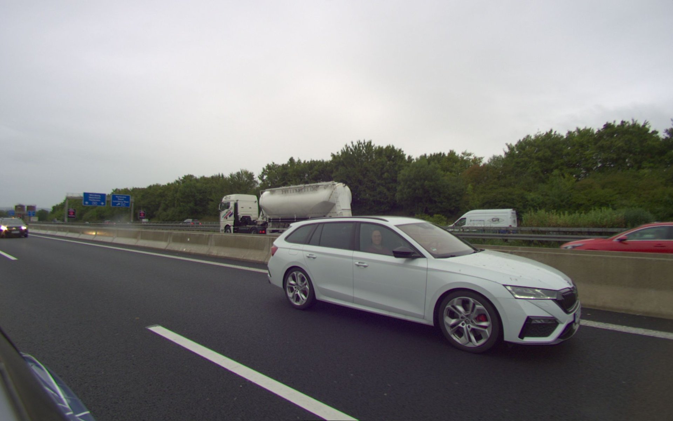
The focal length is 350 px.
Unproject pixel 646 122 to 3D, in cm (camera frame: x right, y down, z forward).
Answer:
(3655, -979, 4056)

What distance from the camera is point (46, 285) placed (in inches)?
308

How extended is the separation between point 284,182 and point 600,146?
4997 centimetres

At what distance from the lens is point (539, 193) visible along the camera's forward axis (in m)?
40.4

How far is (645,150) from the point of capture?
3869cm

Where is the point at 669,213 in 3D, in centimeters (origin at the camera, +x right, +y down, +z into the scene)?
(2981, 40, 3080)

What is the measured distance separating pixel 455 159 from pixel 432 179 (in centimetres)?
1114

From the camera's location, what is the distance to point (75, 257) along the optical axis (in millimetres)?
13736

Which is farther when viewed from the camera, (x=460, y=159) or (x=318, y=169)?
(x=318, y=169)

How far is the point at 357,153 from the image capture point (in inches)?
2271

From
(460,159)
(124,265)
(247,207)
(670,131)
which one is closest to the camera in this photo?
(124,265)

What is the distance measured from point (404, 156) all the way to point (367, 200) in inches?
1463

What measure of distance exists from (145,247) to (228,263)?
7.82 m

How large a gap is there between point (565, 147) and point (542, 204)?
33.4 ft

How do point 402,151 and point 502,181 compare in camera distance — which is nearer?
point 502,181

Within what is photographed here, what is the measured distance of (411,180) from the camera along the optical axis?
151 ft

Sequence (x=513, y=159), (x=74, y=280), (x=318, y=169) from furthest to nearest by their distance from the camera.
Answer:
(x=318, y=169)
(x=513, y=159)
(x=74, y=280)

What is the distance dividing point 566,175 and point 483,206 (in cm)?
1238

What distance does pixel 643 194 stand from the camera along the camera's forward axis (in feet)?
112

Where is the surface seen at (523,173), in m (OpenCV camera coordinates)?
(24.71, -4.42, 44.92)

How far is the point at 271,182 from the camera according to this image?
7244cm

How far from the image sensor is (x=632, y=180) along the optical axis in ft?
116

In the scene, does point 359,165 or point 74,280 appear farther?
point 359,165
